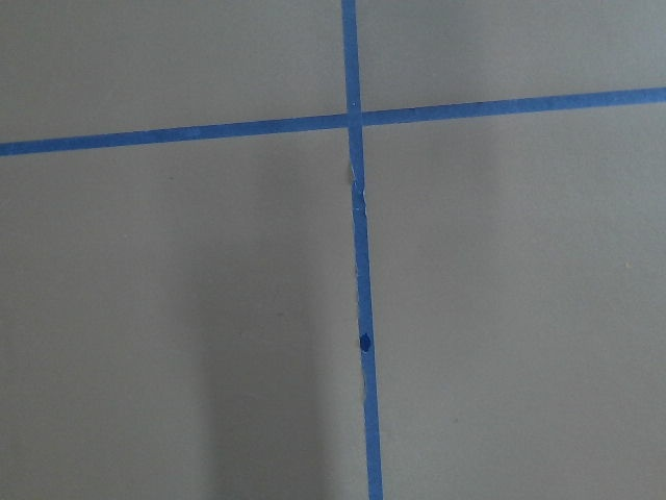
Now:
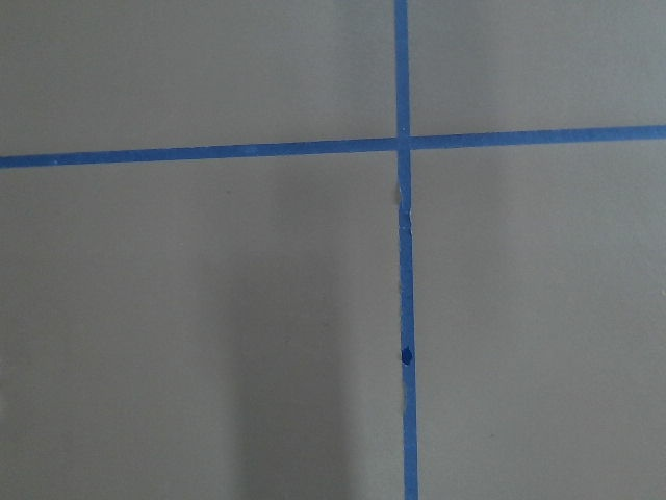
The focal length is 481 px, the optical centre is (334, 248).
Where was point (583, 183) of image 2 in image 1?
[542, 155]
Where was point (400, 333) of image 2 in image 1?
[357, 320]
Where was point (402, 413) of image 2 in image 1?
[362, 401]
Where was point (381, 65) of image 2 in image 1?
[328, 36]
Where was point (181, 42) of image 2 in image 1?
[115, 19]
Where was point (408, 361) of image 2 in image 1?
[367, 348]
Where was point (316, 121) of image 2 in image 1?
[262, 99]
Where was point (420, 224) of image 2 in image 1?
[375, 204]
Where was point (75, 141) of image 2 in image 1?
[7, 130]
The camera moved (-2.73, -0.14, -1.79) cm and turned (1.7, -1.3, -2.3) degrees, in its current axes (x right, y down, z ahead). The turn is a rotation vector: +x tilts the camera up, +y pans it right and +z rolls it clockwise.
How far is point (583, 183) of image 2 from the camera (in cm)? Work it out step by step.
In image 1: (542, 155)
Lens distortion: small
With the camera's turn undone = (542, 155) rotated by (-1.7, 1.3, 2.3) degrees = (557, 178)
Disparity in x = 557 - 583 = -26 px
Pixels from centre = 557 - 334 = 223 px
Depth = (focal length * move right - pixels from centre * move ahead) / disparity = (481 * (-2.73) - 223 * (-1.79)) / (-26) = (-1313.13 - (-399.17)) / (-26) = -913.96 / (-26) = 35.2 cm
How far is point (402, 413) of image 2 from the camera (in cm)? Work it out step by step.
In image 1: (362, 401)
Lens distortion: small
With the camera's turn undone = (362, 401) rotated by (-1.7, 1.3, 2.3) degrees = (367, 418)
Disparity in x = 367 - 402 = -35 px
Pixels from centre = 367 - 334 = 33 px
Depth = (focal length * move right - pixels from centre * move ahead) / disparity = (481 * (-2.73) - 33 * (-1.79)) / (-35) = (-1313.13 - (-59.07)) / (-35) = -1254.06 / (-35) = 35.8 cm
